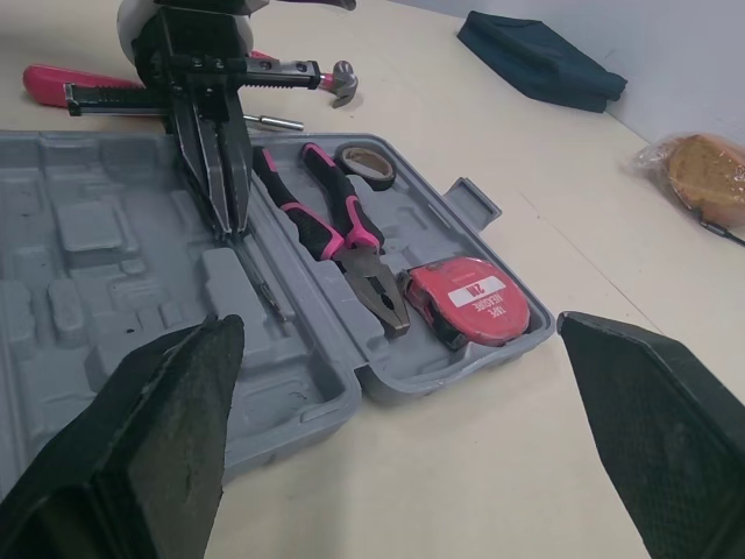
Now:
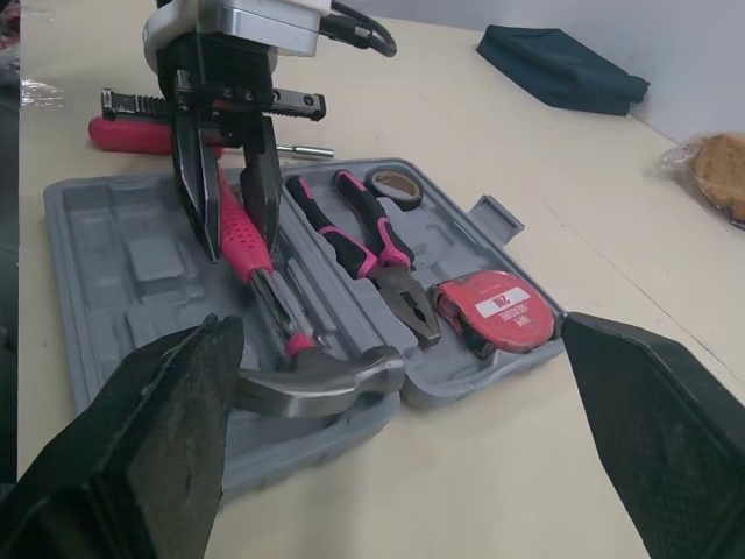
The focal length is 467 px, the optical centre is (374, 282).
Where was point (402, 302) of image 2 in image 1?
[369, 287]
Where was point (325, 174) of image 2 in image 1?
[291, 147]
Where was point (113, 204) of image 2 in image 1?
[43, 163]
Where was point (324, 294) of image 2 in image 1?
[282, 274]
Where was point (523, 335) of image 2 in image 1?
[497, 327]
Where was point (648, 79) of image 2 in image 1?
[627, 77]
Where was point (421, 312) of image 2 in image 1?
[390, 299]
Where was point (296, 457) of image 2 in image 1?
[239, 458]
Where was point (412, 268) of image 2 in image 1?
[381, 251]
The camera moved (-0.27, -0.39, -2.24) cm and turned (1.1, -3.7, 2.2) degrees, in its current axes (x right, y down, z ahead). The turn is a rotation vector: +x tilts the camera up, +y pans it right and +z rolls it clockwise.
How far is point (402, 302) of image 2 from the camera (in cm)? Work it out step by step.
Match in image 1: (369, 287)
Lens distortion: small
Corrected for the turn = (369, 287) rotated by (-1.1, 3.7, -2.2) degrees = (400, 296)
Disparity in y = 296 - 302 = -6 px, too small to triangulate
Estimated depth: about 25.4 cm
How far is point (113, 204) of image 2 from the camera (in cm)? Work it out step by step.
Match in image 1: (43, 163)
Lens distortion: small
Corrected for the turn = (43, 163) rotated by (-1.1, 3.7, -2.2) degrees = (84, 189)
Disparity in x = 84 - 113 = -29 px
Pixels from centre = 84 - 374 = -290 px
Depth = (focal length * move right - pixels from centre * move ahead) / disparity = (467 * (-0.27) - (-290) * (-2.24)) / (-29) = (-126.09 - 649.6) / (-29) = -775.69 / (-29) = 26.7 cm
